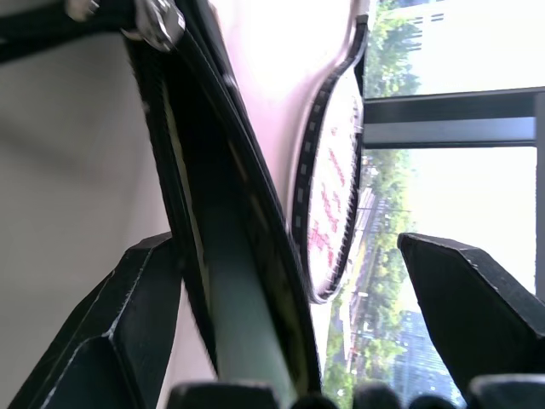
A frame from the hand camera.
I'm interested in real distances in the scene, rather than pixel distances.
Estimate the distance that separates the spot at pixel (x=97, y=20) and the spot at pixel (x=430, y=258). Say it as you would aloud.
Ten centimetres.

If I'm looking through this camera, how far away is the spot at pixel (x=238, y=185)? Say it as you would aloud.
Eight centimetres.

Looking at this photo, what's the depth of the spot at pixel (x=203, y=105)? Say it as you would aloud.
Eight centimetres.

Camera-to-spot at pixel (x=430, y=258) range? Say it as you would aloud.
Nine centimetres.

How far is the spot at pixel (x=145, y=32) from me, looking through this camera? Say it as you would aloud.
Seven centimetres.

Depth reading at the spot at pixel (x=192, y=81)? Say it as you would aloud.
Eight centimetres.

